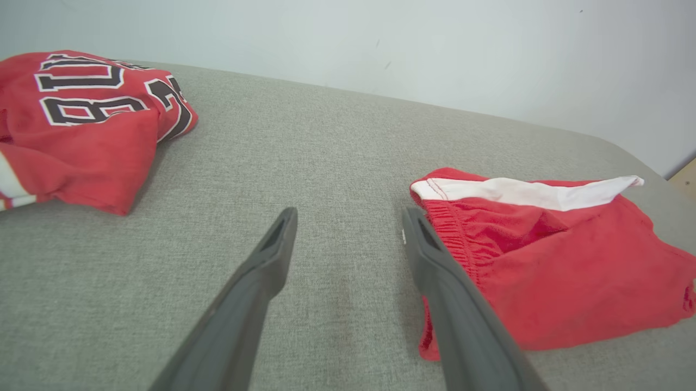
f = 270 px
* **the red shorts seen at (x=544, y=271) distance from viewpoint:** 18.7 centimetres
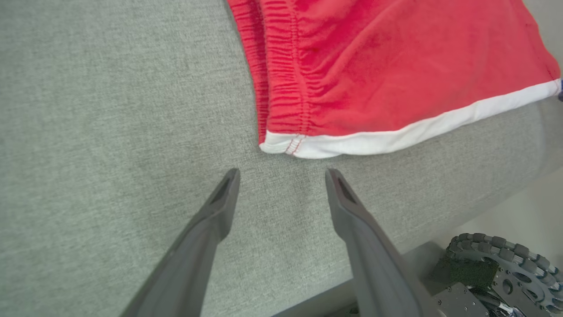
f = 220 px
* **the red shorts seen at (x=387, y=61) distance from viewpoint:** 13.1 centimetres
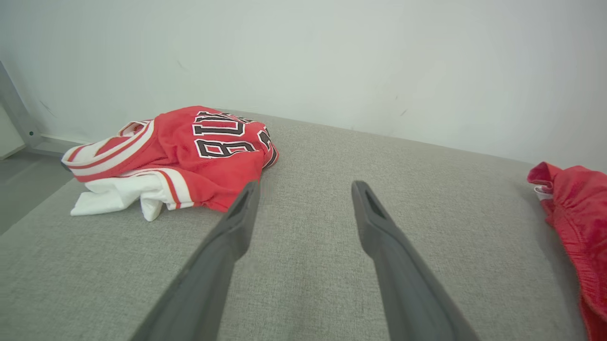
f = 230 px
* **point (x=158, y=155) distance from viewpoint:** 23.9 centimetres
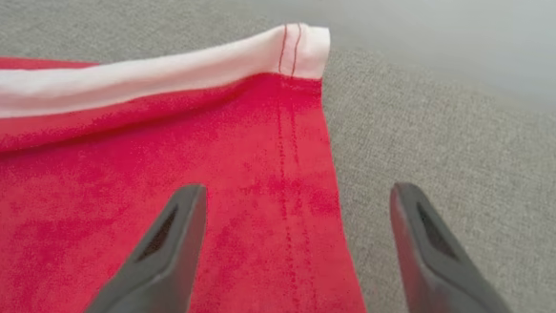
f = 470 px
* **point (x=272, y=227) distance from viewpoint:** 14.9 centimetres
